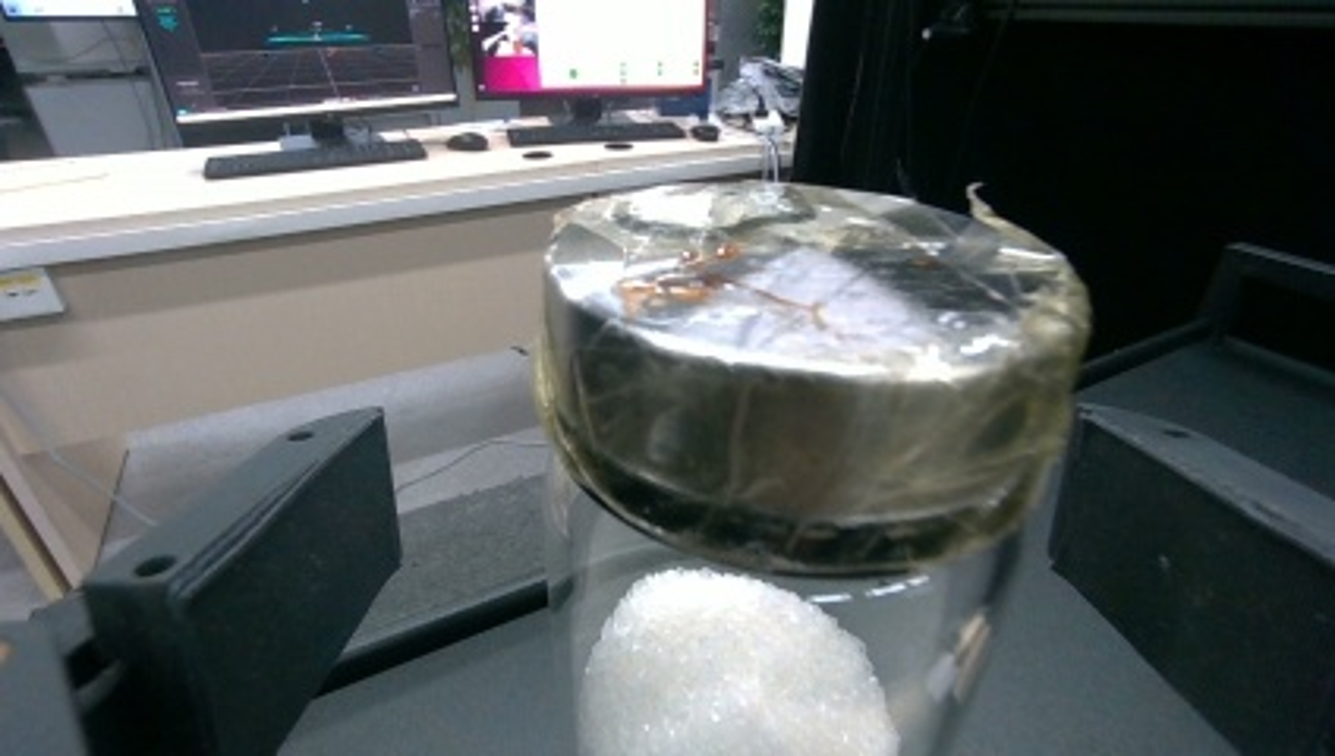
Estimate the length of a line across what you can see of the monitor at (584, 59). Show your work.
Real size ≈ 60.5 cm
Edge pixels: (473, 59), (706, 59)
Apparent size = 706 − 473 = 233 px
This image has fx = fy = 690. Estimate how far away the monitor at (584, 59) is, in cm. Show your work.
Depth = focal length × real size ÷ apparent size = 690 × 60.5 ÷ 233 = 179.2 cm
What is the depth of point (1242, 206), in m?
0.916
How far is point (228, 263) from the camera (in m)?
1.270
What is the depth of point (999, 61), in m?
1.145
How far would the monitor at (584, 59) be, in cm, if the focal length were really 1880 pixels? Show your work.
Depth = focal length × real size ÷ apparent size = 1880 × 60.5 ÷ 233 = 488.2 cm
